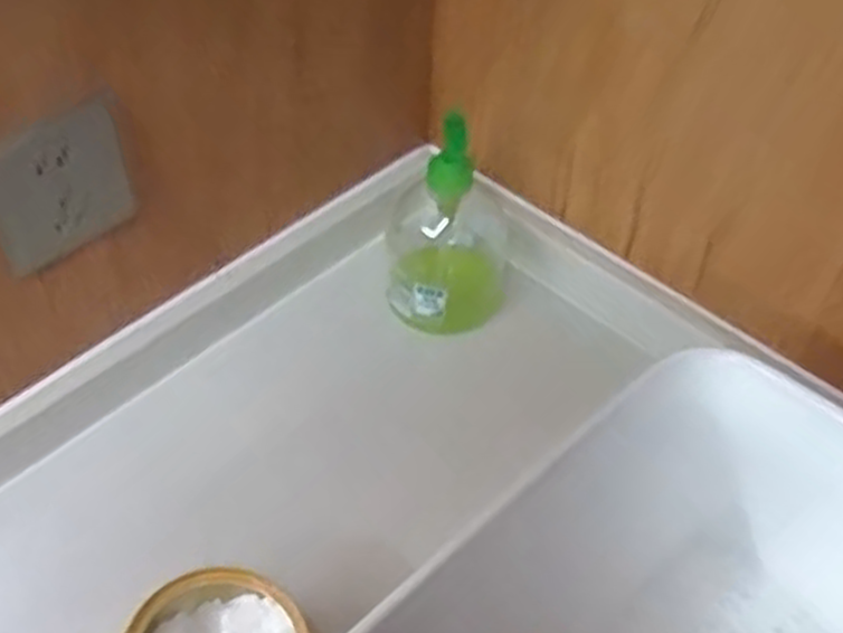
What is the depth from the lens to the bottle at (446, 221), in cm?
62.3
